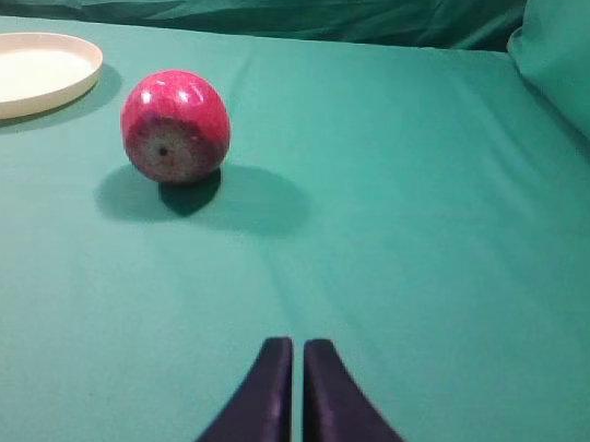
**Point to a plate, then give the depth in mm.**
x=16, y=75, 553 millimeters

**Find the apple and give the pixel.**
x=174, y=126

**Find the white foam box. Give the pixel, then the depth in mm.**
not found

